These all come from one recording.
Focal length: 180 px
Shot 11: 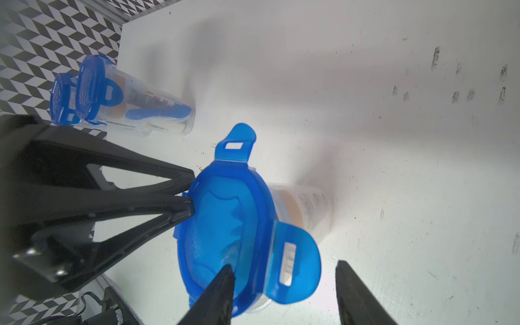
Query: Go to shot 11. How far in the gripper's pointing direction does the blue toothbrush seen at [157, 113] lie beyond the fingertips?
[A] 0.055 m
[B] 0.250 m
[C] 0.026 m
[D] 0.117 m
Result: B
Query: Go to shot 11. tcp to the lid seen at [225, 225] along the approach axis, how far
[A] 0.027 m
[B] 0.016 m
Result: A
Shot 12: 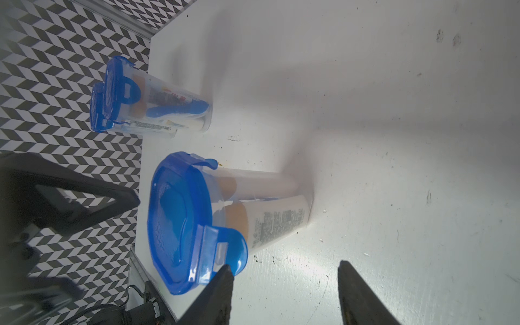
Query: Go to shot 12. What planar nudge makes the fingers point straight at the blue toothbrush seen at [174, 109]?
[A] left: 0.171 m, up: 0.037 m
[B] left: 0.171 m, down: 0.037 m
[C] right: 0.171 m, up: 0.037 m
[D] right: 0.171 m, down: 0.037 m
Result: A
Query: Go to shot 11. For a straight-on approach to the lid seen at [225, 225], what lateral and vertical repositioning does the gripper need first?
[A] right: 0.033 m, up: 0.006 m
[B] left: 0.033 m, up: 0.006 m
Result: B
